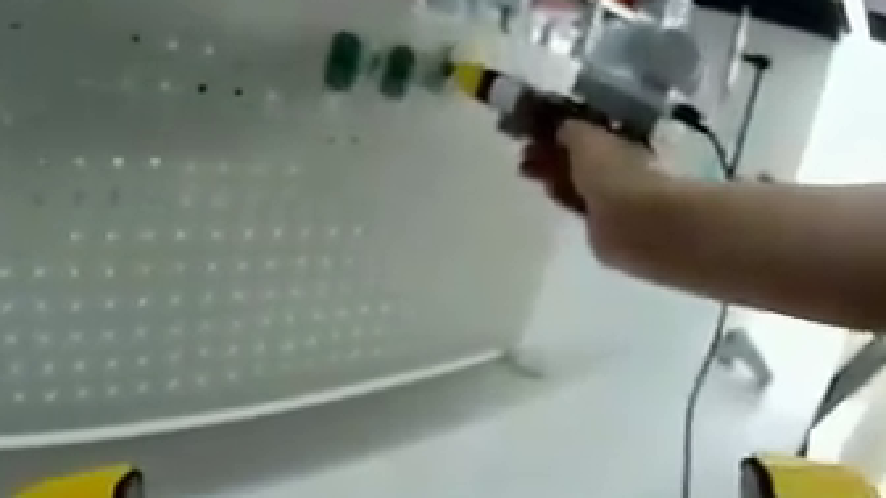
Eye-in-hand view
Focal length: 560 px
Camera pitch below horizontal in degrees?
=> 19
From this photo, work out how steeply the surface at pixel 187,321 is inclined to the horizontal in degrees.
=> 90
